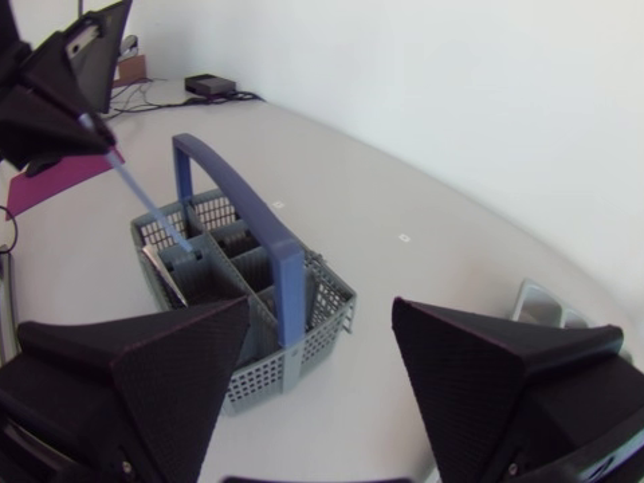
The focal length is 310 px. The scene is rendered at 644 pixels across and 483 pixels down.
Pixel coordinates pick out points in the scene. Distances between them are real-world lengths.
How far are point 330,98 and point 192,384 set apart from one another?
0.891 m

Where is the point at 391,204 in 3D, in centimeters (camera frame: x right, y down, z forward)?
(13.8, -7.3, 59.8)

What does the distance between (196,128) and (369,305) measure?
70.3 centimetres

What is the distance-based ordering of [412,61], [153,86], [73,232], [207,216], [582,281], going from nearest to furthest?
[207,216] → [73,232] → [582,281] → [412,61] → [153,86]

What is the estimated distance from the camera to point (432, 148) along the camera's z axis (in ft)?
2.267

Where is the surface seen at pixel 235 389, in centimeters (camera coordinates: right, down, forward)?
(-7.1, 12.3, 22.4)

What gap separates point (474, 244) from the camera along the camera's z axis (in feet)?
1.760

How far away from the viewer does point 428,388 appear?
0.265 feet

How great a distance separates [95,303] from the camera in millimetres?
336

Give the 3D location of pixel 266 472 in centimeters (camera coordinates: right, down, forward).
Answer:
(-5.4, 22.7, 23.2)

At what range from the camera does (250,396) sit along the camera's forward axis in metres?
0.255

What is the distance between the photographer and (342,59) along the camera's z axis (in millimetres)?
739

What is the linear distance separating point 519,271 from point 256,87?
1.041 metres

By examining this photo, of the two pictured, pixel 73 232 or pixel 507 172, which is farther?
pixel 507 172

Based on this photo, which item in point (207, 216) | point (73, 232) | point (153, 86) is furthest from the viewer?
point (153, 86)

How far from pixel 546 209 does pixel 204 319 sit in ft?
2.368

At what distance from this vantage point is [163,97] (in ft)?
3.305

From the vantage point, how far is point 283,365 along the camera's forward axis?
0.784 feet

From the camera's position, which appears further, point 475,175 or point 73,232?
point 475,175

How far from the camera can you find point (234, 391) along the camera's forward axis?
0.731 feet

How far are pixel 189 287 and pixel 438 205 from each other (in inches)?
20.25

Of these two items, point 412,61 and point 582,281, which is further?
point 412,61

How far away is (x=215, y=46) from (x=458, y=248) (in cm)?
126.2
